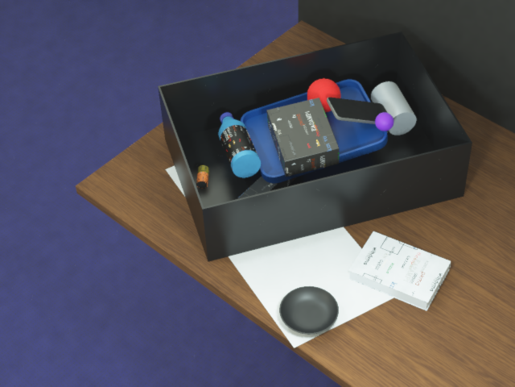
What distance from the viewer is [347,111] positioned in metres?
2.397

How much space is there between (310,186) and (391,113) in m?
0.359

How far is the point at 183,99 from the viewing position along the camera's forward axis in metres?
2.475

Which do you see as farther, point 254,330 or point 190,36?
point 190,36

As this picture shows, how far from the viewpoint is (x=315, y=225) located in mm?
2310

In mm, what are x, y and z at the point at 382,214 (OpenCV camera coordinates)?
(278, 46, 2352)

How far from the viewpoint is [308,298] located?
2204 mm

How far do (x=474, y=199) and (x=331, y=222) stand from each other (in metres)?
0.338

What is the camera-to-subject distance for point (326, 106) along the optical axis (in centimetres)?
245.0

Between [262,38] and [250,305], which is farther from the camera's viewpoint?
[262,38]

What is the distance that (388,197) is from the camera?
7.605 feet

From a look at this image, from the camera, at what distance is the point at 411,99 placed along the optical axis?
256.6 centimetres

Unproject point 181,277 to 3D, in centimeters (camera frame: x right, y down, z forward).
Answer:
(-24.7, 27.3, 344.0)

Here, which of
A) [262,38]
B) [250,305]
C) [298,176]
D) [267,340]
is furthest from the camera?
[262,38]

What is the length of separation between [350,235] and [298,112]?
0.302 m

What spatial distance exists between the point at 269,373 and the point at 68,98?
146.6 centimetres

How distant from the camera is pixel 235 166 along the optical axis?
7.710 ft
